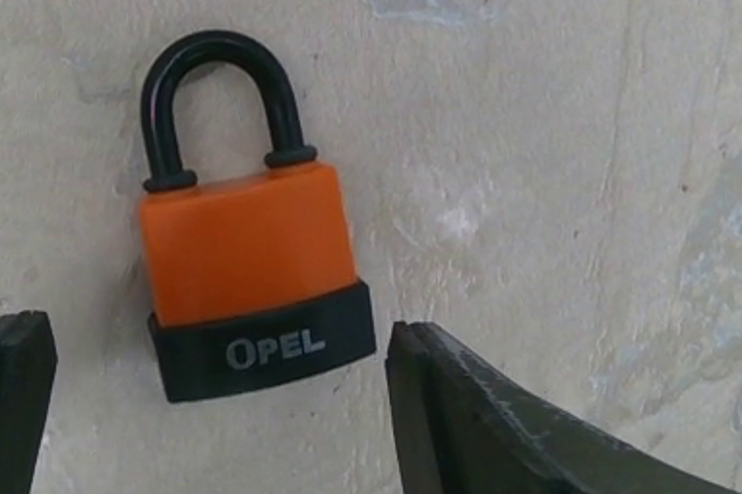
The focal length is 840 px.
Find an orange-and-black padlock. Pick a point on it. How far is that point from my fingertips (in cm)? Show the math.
Where the fingertips would meet: at (217, 335), depth ~ 14.8 cm
Orange-and-black padlock: at (258, 322), depth ~ 16.6 cm
Ahead = object depth - fingertip depth = 16.6 - 14.8 = 1.8 cm
Right of the fingertips ~ 0.7 cm
Down from the fingertips ~ 0.0 cm
Distance = sqrt(ahead**2 + right**2 + down**2) = sqrt(1.8**2 + 0.7**2 + 0.0**2) = 1.9 cm
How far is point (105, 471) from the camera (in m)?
0.189
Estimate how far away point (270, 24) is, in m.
0.180
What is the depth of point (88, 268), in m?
0.180
